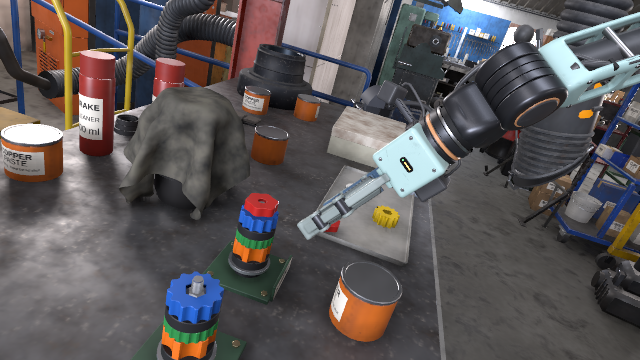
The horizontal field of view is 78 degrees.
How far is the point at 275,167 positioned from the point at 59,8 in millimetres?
1036

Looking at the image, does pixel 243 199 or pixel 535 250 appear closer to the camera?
pixel 243 199

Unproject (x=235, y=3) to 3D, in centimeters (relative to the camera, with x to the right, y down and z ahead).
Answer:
(-189.0, -394.7, 880.2)

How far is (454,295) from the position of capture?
229.4 centimetres

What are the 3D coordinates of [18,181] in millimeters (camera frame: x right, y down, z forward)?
(-536, 3, 700)

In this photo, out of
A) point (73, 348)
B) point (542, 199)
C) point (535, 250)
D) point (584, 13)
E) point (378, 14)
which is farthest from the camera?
point (378, 14)

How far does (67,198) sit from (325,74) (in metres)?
3.55

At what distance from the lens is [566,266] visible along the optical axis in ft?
9.78

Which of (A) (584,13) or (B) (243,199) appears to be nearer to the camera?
(B) (243,199)

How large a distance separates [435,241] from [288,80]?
1805 millimetres

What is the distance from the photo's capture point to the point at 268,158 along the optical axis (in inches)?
40.15

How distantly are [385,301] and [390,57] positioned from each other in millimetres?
7045

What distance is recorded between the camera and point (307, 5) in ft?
10.52

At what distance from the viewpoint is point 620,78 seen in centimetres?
39.6

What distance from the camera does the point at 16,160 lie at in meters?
0.68

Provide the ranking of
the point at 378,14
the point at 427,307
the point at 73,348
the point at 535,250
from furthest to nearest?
the point at 378,14 > the point at 535,250 > the point at 427,307 > the point at 73,348

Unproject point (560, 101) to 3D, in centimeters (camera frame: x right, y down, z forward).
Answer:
(23.4, -7.6, 38.3)

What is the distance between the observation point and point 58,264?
0.55 metres

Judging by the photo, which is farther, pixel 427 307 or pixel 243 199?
pixel 243 199

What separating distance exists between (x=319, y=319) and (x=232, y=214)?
29.4cm

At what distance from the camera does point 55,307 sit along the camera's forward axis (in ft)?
1.61

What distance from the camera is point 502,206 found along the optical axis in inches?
148.18

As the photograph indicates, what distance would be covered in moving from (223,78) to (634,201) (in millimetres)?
4367
